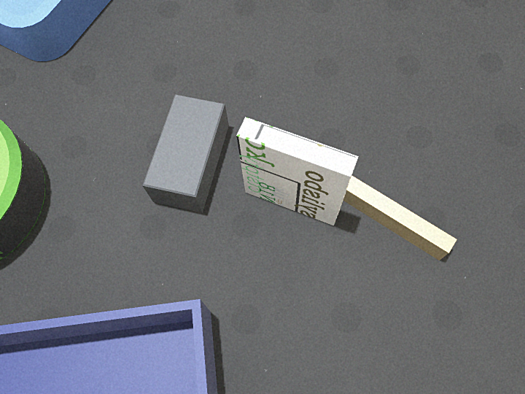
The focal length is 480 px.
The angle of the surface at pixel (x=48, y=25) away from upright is 0°.
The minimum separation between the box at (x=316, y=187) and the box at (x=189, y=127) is 20 mm.
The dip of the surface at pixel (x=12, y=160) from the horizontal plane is 43°.
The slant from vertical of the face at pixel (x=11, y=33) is 0°.
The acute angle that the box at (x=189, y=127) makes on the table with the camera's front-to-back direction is 17°.
